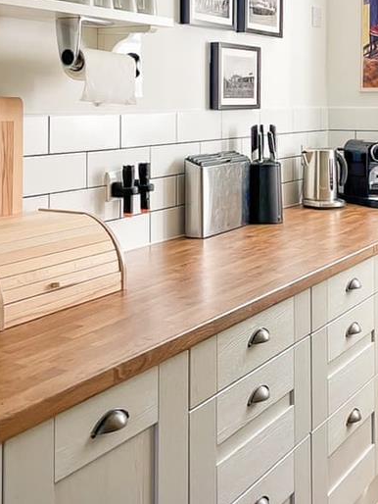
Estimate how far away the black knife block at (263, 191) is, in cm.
295.9
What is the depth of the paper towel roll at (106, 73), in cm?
203.7
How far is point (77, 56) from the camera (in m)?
1.97
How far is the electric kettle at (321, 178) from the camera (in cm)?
331.2
